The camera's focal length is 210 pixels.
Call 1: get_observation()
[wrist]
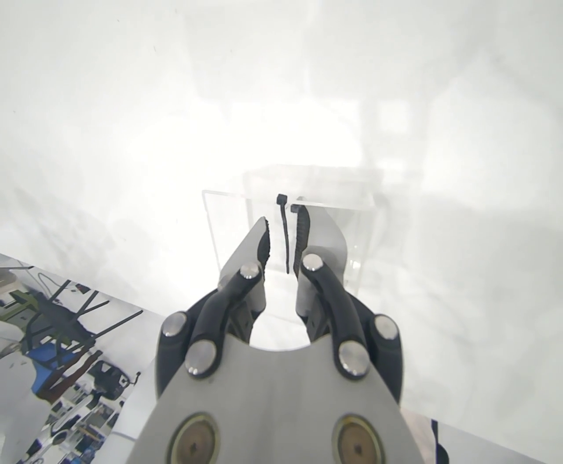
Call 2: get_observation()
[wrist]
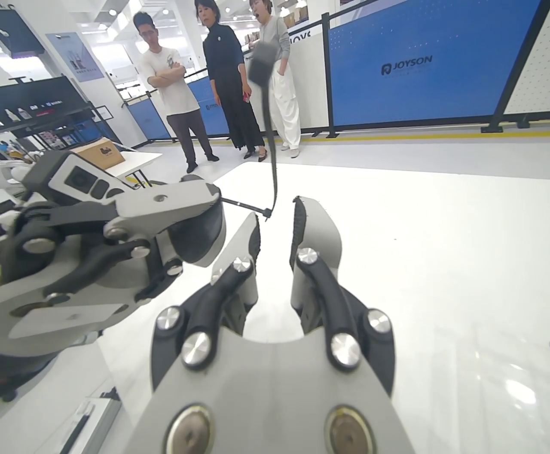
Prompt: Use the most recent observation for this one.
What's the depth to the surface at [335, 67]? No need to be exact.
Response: Maybe 203 cm.

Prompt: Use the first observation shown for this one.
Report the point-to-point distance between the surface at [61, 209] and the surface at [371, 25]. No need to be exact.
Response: I get 38 cm.

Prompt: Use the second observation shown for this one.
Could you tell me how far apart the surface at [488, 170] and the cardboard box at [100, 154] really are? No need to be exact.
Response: Straight line: 265 cm.

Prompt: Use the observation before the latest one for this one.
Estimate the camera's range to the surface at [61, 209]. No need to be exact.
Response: Depth: 25 cm.

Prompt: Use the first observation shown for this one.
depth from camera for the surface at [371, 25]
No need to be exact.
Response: Its depth is about 9 cm.

